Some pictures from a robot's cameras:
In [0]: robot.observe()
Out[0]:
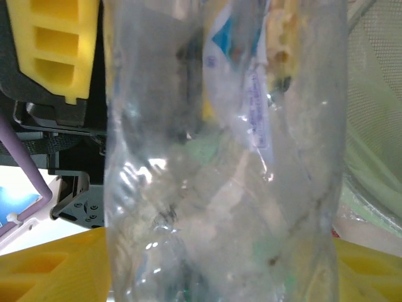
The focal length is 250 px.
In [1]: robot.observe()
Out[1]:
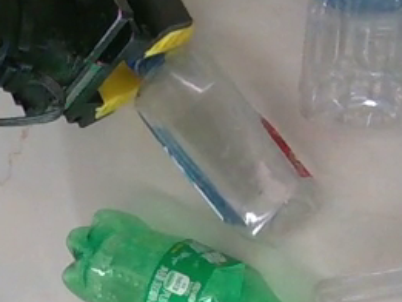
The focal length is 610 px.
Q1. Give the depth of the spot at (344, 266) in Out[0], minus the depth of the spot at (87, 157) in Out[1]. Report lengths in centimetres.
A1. -37.5 centimetres.

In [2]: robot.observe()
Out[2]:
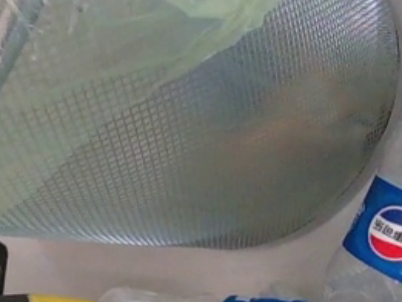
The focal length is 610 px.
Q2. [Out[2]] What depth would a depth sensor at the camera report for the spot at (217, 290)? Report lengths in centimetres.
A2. 42.5 centimetres.

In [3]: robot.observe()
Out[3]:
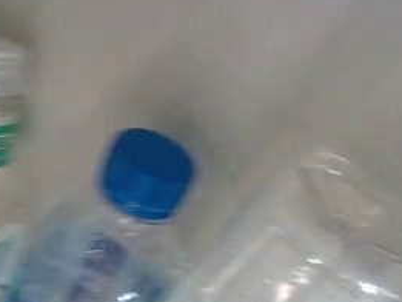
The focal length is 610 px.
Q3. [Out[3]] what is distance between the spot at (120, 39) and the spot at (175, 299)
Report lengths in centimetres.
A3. 10.1 centimetres.

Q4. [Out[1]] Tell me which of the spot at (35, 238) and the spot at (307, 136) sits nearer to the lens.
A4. The spot at (307, 136).

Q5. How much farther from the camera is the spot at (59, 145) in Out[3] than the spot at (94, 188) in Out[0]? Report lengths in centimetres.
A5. 6.3 centimetres.

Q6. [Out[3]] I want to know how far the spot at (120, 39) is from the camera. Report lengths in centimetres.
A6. 23.7 centimetres.

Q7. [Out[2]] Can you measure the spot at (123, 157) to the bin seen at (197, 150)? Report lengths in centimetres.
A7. 3.8 centimetres.

